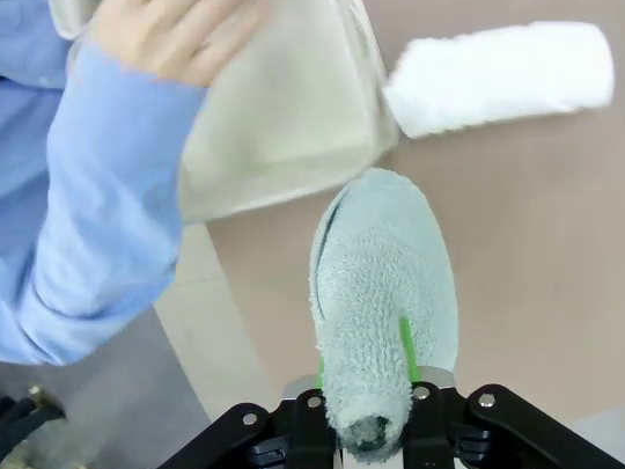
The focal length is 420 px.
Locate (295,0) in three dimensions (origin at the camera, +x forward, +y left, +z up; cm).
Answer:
(31.4, 1.5, 19.6)

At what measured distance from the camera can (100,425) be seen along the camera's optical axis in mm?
2464

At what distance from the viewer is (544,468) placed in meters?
0.074

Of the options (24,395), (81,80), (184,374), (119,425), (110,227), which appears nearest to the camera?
(81,80)

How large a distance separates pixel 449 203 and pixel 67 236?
374mm

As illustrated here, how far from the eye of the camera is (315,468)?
0.266 feet

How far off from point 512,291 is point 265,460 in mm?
439

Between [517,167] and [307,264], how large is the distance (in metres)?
0.275

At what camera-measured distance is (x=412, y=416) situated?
96 mm

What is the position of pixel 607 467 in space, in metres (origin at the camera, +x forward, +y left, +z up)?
(0.065, -0.064, -0.051)

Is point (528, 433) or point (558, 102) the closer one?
point (528, 433)

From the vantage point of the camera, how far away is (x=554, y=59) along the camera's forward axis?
0.300 metres

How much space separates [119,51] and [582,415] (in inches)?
27.09

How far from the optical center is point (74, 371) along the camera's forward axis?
7.585 ft

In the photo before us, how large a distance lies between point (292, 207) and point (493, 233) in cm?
23.7

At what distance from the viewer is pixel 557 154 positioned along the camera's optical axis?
1.283 feet

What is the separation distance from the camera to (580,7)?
0.327 metres

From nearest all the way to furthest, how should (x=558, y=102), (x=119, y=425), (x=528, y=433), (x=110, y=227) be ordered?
(x=528, y=433) → (x=110, y=227) → (x=558, y=102) → (x=119, y=425)

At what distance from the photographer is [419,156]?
1.435 feet

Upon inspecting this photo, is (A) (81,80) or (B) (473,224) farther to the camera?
(B) (473,224)

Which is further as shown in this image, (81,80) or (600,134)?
(600,134)

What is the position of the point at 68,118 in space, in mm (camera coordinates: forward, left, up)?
(224, 152, 72)

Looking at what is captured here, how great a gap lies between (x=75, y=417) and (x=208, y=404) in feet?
4.650
